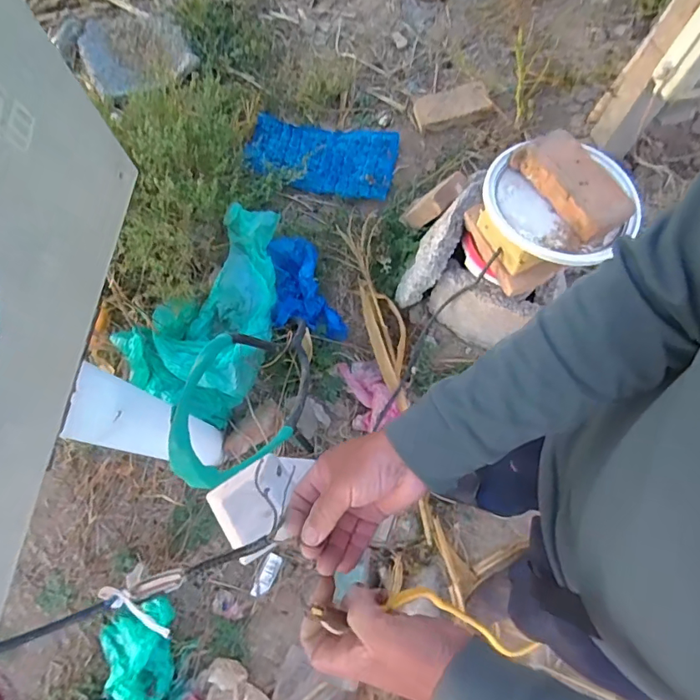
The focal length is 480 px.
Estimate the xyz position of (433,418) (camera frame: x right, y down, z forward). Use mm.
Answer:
(68, 56, 390)

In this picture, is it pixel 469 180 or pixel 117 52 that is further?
pixel 117 52

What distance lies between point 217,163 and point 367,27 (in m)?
0.63

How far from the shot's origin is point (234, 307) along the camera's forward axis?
1.22 meters

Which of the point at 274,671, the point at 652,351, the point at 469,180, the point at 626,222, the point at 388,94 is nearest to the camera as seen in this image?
the point at 652,351

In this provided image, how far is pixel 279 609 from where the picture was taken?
1.08 meters

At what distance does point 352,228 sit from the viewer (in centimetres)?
133.0

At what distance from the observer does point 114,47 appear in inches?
57.83

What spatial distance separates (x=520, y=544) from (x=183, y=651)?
0.78m

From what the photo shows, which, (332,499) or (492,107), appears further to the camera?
(492,107)

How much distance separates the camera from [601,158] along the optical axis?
94.4 centimetres

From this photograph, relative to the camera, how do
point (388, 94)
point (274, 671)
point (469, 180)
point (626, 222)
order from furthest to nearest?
point (388, 94), point (469, 180), point (274, 671), point (626, 222)

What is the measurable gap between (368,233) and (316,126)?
14.83 inches

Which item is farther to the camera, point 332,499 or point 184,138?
point 184,138

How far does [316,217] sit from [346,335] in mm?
352

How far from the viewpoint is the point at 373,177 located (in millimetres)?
1333

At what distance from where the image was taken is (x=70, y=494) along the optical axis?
1078 mm

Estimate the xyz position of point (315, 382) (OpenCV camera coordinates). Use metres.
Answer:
(-0.088, 0.084, 1.225)

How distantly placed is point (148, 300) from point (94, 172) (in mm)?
673

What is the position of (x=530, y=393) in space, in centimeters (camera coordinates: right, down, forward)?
(14.8, 3.5, 39.1)

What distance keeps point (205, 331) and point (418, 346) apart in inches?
21.34

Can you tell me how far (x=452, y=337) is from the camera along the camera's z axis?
1.25 metres

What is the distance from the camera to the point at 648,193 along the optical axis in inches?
50.99
